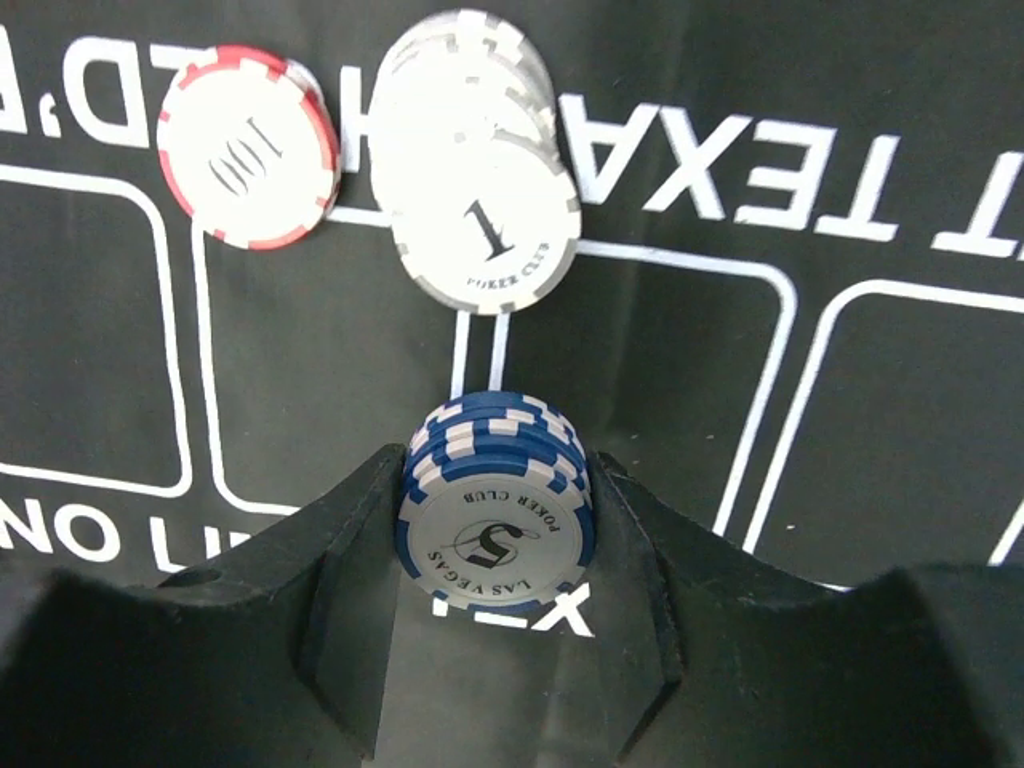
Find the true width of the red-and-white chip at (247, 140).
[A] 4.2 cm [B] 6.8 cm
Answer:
A
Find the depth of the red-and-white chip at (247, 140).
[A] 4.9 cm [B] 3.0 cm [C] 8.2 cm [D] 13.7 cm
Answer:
D
